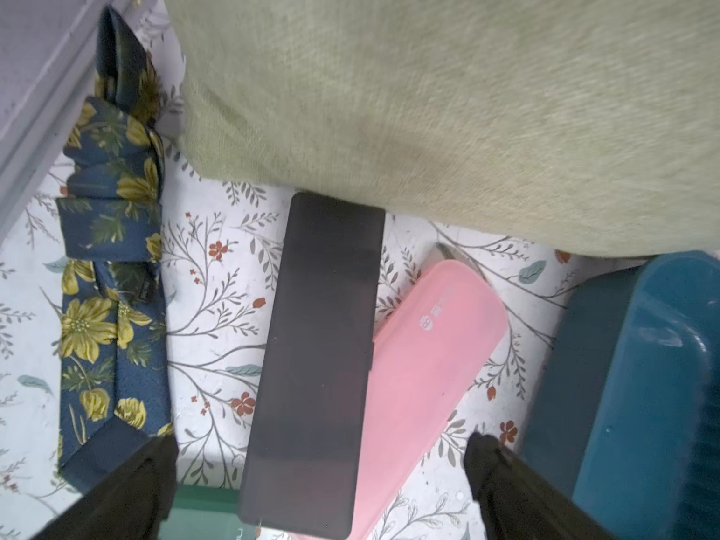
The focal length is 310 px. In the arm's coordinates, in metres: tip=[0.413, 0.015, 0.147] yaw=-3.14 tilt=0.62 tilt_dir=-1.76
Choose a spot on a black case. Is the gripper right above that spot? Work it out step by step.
Black case: at (316, 361)
Spot straight below the gripper: (309, 386)
Offset right in the picture ~ 0.004 m
Offset up in the picture ~ 0.014 m
Picture right, in the arm's axes = (cos(yaw), sin(yaw)) = (cos(-3.14), sin(-3.14)) = (-1.000, -0.002)
Picture up, in the arm's axes = (-sin(yaw), cos(yaw)) = (0.002, -1.000)
Move = offset right * picture right + offset up * picture up = 0.004 * (-1.000, -0.002) + 0.014 * (0.002, -1.000) = (-0.004, -0.014) m
Goal = tip + move = (0.413, 0.015) + (-0.004, -0.014) = (0.409, 0.001) m
Length of the move = sqrt((-0.004)**2 + (-0.014)**2) = 0.015 m
Lined up (within 0.02 m)? 0.015 < 0.02, so yes
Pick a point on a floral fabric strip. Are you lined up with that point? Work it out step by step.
Floral fabric strip: at (113, 289)
Spot straight below the gripper: (309, 386)
Offset right in the picture ~ -0.122 m
Offset up in the picture ~ 0.056 m
Picture right, in the arm's axes = (cos(yaw), sin(yaw)) = (cos(-3.14), sin(-3.14)) = (-1.000, -0.002)
Picture up, in the arm's axes = (-sin(yaw), cos(yaw)) = (0.002, -1.000)
Move = offset right * picture right + offset up * picture up = -0.122 * (-1.000, -0.002) + 0.056 * (0.002, -1.000) = (0.122, -0.056) m
Goal = tip + move = (0.413, 0.015) + (0.122, -0.056) = (0.535, -0.041) m
Length of the move = sqrt(0.122**2 + (-0.056)**2) = 0.134 m
Lined up (within 0.02 m)? 0.134 >= 0.02, so no
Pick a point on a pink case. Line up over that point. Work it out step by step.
Pink case: at (428, 367)
Spot straight below the gripper: (309, 386)
Offset right in the picture ~ 0.088 m
Offset up in the picture ~ 0.006 m
Picture right, in the arm's axes = (cos(yaw), sin(yaw)) = (cos(-3.14), sin(-3.14)) = (-1.000, -0.002)
Picture up, in the arm's axes = (-sin(yaw), cos(yaw)) = (0.002, -1.000)
Move = offset right * picture right + offset up * picture up = 0.088 * (-1.000, -0.002) + 0.006 * (0.002, -1.000) = (-0.088, -0.006) m
Goal = tip + move = (0.413, 0.015) + (-0.088, -0.006) = (0.325, 0.009) m
Length of the move = sqrt((-0.088)**2 + (-0.006)**2) = 0.088 m
Already lined up (within 0.02 m)? 0.088 >= 0.02, so no
